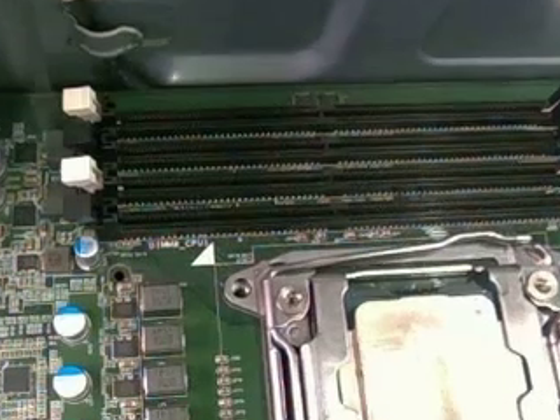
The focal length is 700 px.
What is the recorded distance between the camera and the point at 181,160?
196 mm

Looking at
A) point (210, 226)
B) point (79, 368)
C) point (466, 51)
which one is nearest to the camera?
point (79, 368)

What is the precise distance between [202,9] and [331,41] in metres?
0.040

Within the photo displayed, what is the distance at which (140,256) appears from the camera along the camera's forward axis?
189 mm

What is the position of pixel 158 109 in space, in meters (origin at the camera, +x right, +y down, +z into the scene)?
(-0.036, -0.030, 0.203)

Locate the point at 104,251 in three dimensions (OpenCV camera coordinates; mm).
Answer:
(-48, 11, 187)

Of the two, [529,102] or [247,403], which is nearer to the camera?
[247,403]

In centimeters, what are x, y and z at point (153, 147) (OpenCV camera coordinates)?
(-3.6, -1.8, 19.6)

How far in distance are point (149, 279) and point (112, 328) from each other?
17 millimetres

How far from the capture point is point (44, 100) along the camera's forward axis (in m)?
0.201

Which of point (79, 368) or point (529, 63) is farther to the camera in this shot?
point (529, 63)

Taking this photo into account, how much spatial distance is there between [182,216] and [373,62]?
0.244 ft

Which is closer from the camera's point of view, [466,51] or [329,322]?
[329,322]

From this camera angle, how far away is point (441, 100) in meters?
0.220

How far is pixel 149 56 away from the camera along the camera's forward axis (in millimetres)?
200

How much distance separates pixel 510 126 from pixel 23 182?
0.479 ft

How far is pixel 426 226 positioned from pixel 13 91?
5.01 inches

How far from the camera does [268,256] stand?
19.4 centimetres

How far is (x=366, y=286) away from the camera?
19.3 centimetres

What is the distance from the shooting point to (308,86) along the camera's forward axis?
21.4cm

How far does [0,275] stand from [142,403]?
5.1 centimetres

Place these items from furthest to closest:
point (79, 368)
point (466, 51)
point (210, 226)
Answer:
1. point (466, 51)
2. point (210, 226)
3. point (79, 368)

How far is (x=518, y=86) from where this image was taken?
22.5cm
